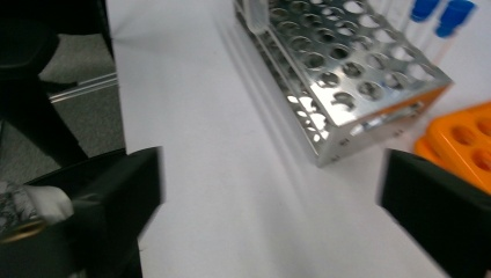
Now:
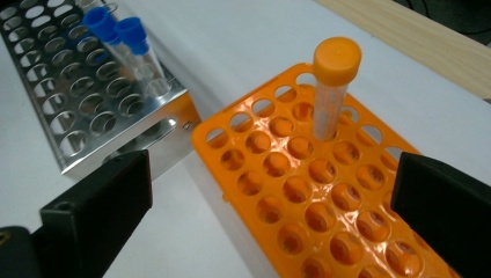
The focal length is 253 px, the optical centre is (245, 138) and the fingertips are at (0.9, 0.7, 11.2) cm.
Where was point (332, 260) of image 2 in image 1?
out of view
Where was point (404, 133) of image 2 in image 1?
out of view
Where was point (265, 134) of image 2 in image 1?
out of view
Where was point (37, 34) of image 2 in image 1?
out of view
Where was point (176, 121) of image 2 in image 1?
[417, 108]
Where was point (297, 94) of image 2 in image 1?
out of view
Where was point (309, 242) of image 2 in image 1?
out of view
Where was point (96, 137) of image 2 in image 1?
[365, 102]
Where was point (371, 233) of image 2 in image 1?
out of view
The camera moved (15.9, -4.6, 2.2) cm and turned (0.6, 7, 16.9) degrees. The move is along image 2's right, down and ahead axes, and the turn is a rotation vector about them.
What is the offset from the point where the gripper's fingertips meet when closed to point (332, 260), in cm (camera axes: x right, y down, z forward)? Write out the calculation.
Same point in image 1: out of view, so can't triangulate
Depth ~ 14.6 cm
Right of the camera = (x - centre x) * depth / focal length = (332 - 245) * 14.6 / 253 = 5.0 cm
Down from the camera = (y - centre y) * depth / focal length = (260 - 138) * 14.6 / 253 = 7.0 cm
From the fingertips = (right, down, depth) - fingertips = (5.0, 7.0, 14.6) - (0.9, 0.7, 11.2) = (4.1, 6.3, 3.4) cm
If I closed now, would that point be between the fingertips? no
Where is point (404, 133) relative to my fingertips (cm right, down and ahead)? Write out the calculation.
Same point in image 1: out of view, so can't triangulate
Depth ~ 22.9 cm
Right of the camera ~ 14.6 cm
Down from the camera ~ -0.5 cm
From the fingertips = (right, down, depth) - fingertips = (14.6, -0.5, 22.9) - (0.9, 0.7, 11.2) = (13.7, -1.2, 11.7) cm
If I closed now, would that point be between the fingertips? no
